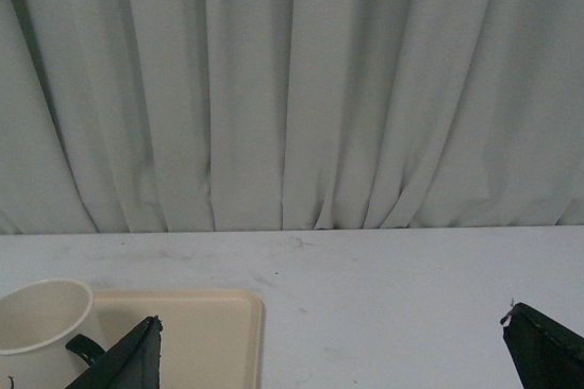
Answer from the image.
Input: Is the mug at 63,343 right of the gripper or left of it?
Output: left
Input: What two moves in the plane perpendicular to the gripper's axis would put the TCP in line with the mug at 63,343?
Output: 0.182 m left, then 0.180 m down.
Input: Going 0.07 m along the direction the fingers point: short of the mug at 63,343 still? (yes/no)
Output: Yes.
